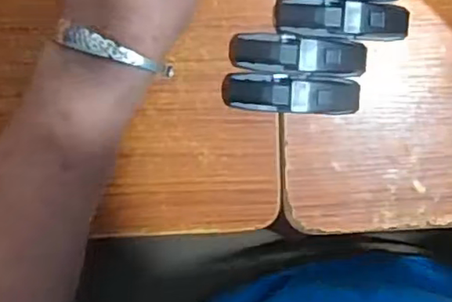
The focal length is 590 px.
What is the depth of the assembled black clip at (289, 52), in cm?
33.3
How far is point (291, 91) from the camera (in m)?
0.324
